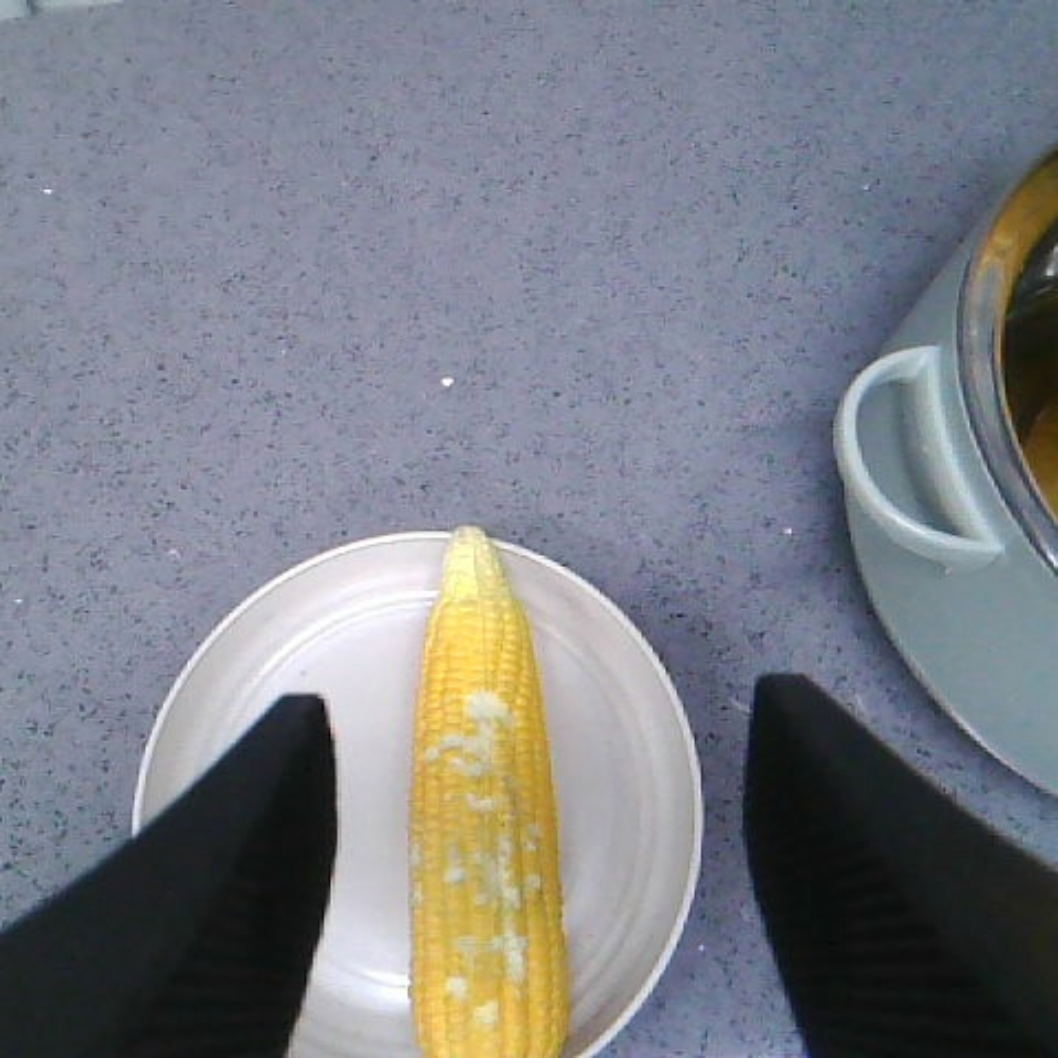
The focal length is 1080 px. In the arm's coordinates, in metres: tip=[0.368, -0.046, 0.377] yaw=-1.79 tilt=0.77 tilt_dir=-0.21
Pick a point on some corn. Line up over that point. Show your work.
Corn: at (488, 902)
Where the gripper would land: (523, 877)
Gap right in the image ≈ -0.012 m
Gap up in the image ≈ -0.008 m
Image right, in the arm's axes = (cos(yaw), sin(yaw)) = (cos(-1.79), sin(-1.79)) = (-0.217, -0.976)
Image up, in the arm's axes = (-sin(yaw), cos(yaw)) = (0.976, -0.217)
Move = gap right * image right + gap up * image up = -0.012 * (-0.217, -0.976) + (-0.008) * (0.976, -0.217) = (-0.005, 0.013) m
New position = tip + move = (0.368, -0.046) + (-0.005, 0.013) = (0.363, -0.033) m
Distance to move = sqrt((-0.005)^2 + 0.013^2) = 0.014 m
Lined up before the move (within 0.02 m)? 0.014 < 0.02, so yes
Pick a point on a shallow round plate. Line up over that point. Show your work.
Shallow round plate: at (336, 629)
Where the gripper would land: (523, 877)
Gap right in the image ≈ -0.072 m
Gap up in the image ≈ 0.090 m
Image right, in the arm's axes = (cos(yaw), sin(yaw)) = (cos(-1.79), sin(-1.79)) = (-0.217, -0.976)
Image up, in the arm's axes = (-sin(yaw), cos(yaw)) = (0.976, -0.217)
Move = gap right * image right + gap up * image up = -0.072 * (-0.217, -0.976) + 0.090 * (0.976, -0.217) = (0.103, 0.051) m
New position = tip + move = (0.368, -0.046) + (0.103, 0.051) = (0.471, 0.005) m
Distance to move = sqrt(0.103^2 + 0.051^2) = 0.115 m
Lined up before the move (within 0.02 m)? 0.115 >= 0.02, so no
